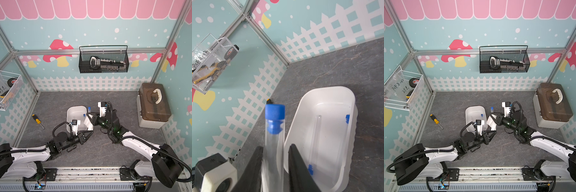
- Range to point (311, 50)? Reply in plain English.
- It's 66.0cm away.
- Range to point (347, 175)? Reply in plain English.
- It's 23.9cm away.
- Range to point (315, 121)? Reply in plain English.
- It's 38.0cm away.
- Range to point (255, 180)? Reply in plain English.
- It's 6.1cm away.
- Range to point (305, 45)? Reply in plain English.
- It's 65.0cm away.
